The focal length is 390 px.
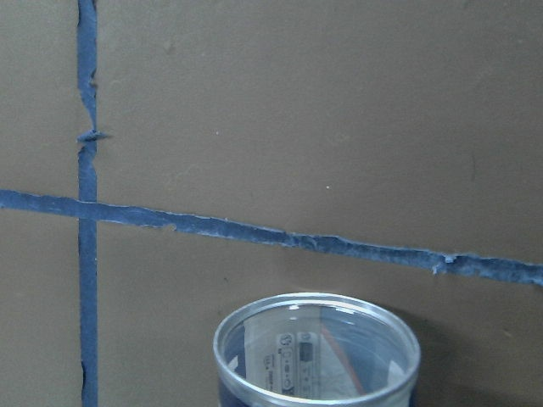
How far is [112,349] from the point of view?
8.37 inches

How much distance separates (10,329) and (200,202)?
0.458 ft

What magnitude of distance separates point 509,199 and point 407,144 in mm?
47

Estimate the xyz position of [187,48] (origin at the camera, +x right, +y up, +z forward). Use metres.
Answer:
(-0.038, 0.070, 0.176)

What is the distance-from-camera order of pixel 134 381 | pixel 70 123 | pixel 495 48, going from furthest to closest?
1. pixel 134 381
2. pixel 70 123
3. pixel 495 48

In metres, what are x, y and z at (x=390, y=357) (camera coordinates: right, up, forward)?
(0.051, -0.065, 0.169)

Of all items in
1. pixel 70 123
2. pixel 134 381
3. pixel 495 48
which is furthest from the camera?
pixel 134 381

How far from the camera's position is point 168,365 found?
0.683ft

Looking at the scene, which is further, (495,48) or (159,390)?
(159,390)

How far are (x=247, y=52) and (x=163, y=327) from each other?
0.142 meters

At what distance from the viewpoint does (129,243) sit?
0.652ft

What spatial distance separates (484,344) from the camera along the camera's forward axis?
0.176 meters

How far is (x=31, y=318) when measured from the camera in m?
0.219

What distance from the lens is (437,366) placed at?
0.182 meters

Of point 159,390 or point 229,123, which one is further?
point 159,390

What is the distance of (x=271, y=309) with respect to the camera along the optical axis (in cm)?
18.0

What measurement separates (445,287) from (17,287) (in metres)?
0.221

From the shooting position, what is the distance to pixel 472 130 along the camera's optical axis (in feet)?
0.528

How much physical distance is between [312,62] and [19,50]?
0.142 metres

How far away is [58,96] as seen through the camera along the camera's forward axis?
7.52 inches

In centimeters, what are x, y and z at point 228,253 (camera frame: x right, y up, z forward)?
(-2.1, -2.3, 19.0)

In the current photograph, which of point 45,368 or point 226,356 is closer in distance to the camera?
point 226,356
